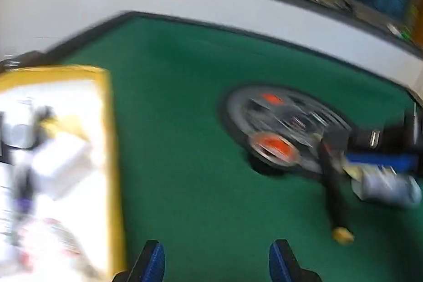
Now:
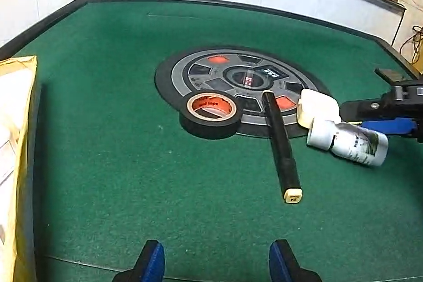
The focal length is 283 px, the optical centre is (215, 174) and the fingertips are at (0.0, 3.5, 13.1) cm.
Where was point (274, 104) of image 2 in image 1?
[325, 152]
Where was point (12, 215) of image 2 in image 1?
[105, 234]
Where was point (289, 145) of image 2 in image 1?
[340, 193]
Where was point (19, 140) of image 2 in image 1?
[95, 152]
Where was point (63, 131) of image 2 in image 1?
[128, 150]
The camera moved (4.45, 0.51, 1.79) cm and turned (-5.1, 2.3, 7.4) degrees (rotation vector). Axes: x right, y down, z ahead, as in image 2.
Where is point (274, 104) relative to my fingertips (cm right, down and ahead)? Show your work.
In image 1: (325, 152)
Lens distortion: too large to triangulate
Depth ≈ 27.8 cm
Right of the camera ≈ 6.0 cm
Down from the camera ≈ -7.1 cm
Offset = (right, down, depth) − fingertips = (6.0, -7.1, 27.8) − (0.0, 3.5, 13.1) = (6.0, -10.6, 14.7) cm
Between the fingers? no
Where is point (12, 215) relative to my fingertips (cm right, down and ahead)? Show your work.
In image 1: (105, 234)
Lens distortion: too large to triangulate
Depth ≈ 11.8 cm
Right of the camera ≈ -10.6 cm
Down from the camera ≈ 2.1 cm
Offset = (right, down, depth) − fingertips = (-10.6, 2.1, 11.8) − (0.0, 3.5, 13.1) = (-10.6, -1.4, -1.3) cm
Between the fingers? no
